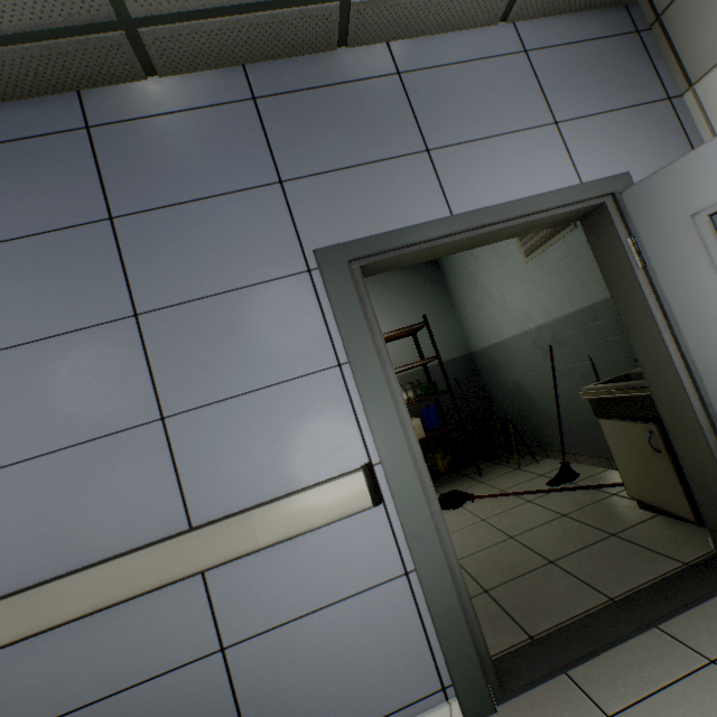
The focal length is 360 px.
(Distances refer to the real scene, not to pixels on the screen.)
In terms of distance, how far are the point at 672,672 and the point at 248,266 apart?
2505 mm

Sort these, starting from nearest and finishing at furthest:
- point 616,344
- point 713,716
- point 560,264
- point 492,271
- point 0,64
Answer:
1. point 713,716
2. point 0,64
3. point 616,344
4. point 560,264
5. point 492,271

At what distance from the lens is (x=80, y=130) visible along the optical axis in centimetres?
173

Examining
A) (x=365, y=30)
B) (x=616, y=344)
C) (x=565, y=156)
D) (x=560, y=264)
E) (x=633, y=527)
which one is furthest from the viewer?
(x=560, y=264)

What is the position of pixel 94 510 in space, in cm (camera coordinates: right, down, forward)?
(-110, 63, 149)

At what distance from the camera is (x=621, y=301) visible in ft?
6.91

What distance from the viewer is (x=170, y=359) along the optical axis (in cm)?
162

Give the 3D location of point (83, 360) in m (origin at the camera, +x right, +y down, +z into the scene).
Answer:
(-1.21, 0.01, 1.57)

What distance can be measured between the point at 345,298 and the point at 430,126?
112 cm

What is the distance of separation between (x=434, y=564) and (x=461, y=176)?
76.6 inches

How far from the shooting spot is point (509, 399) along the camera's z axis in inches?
201

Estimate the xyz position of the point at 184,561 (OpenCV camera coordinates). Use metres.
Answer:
(-0.70, 0.82, 1.45)

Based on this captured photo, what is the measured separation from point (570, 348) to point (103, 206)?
397cm

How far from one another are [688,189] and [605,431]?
5.78ft

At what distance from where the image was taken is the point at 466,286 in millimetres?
5312

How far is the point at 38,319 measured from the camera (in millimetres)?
1577

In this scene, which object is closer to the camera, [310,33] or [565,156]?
[310,33]

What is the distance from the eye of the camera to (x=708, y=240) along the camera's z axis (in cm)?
167

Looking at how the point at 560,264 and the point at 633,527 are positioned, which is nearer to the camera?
the point at 633,527

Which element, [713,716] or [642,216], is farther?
[642,216]

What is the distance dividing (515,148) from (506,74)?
18.9 inches

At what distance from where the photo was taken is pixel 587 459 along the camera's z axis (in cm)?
389

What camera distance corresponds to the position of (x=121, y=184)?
5.63 ft
